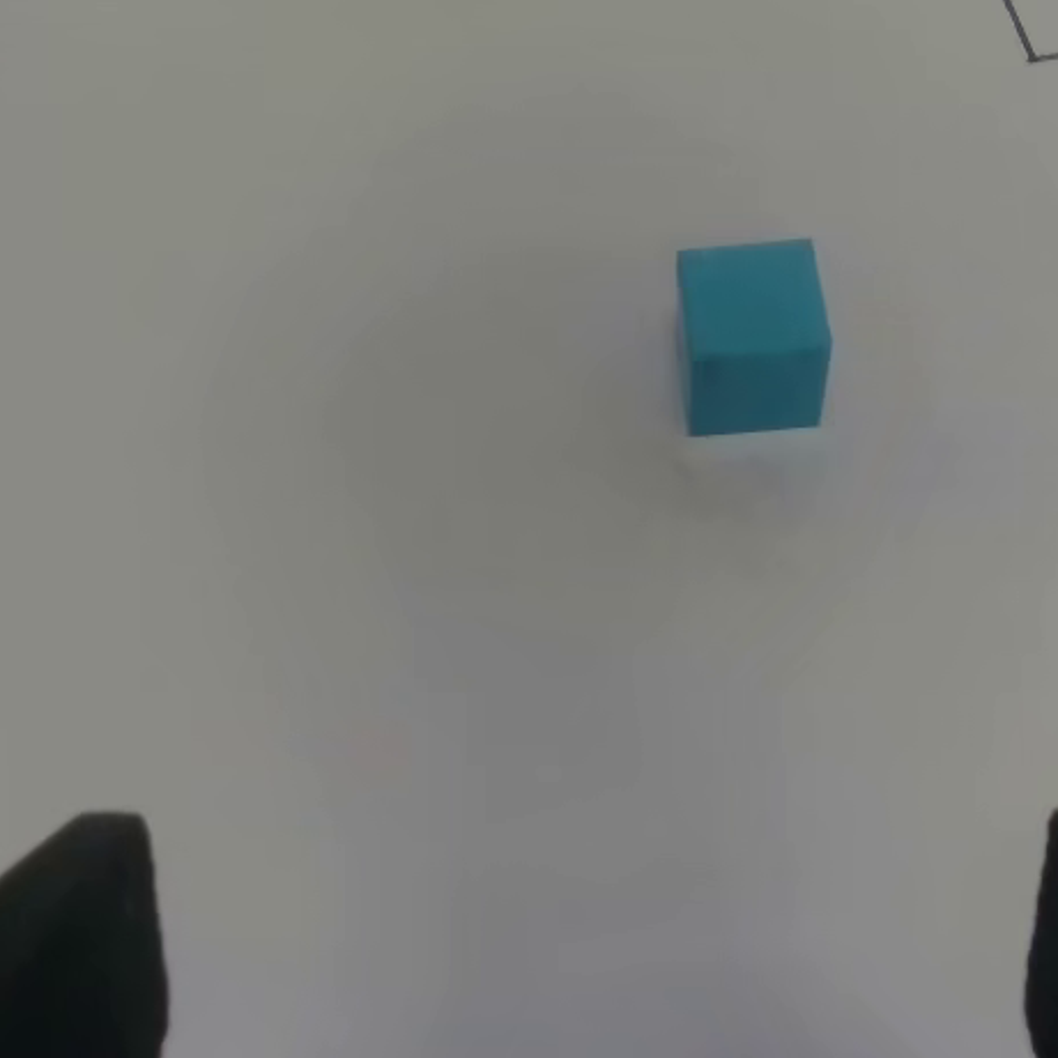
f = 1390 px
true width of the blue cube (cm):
4
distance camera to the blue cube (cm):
39
